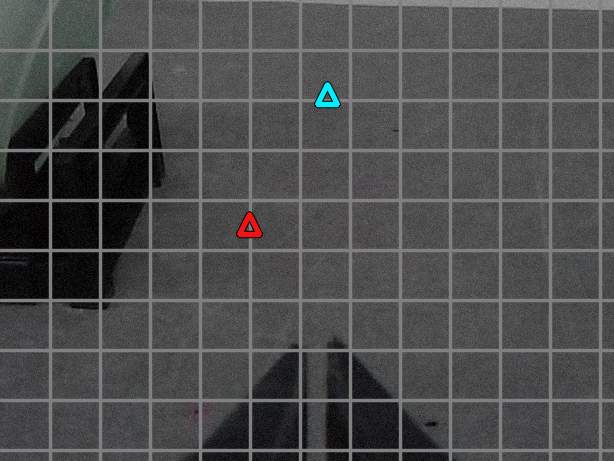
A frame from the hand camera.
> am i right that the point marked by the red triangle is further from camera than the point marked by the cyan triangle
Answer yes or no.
no
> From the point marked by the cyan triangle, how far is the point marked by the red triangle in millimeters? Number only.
179
